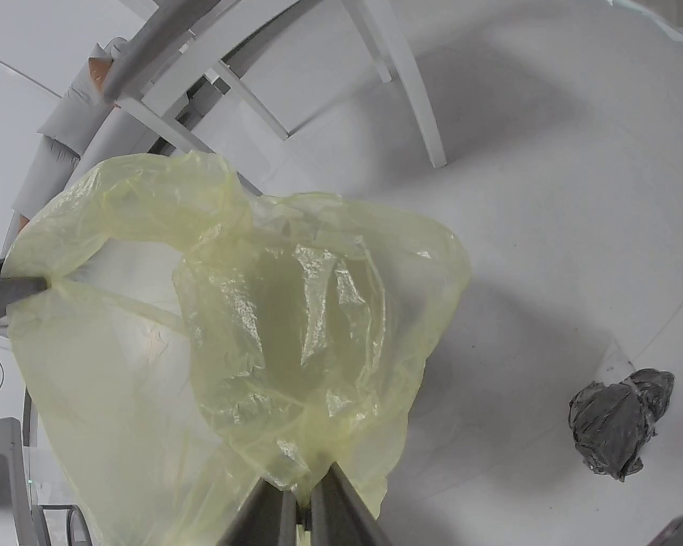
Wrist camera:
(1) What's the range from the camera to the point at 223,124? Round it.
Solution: Looking through the camera, the point at 223,124 is about 112cm away.
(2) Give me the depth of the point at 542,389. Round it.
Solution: Seen from the camera, the point at 542,389 lies at a depth of 29cm.
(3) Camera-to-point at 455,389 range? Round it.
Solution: As far as I can tell, the point at 455,389 is 34cm from the camera.
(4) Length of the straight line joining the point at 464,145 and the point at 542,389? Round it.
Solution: Between the point at 464,145 and the point at 542,389, the distance is 43cm.
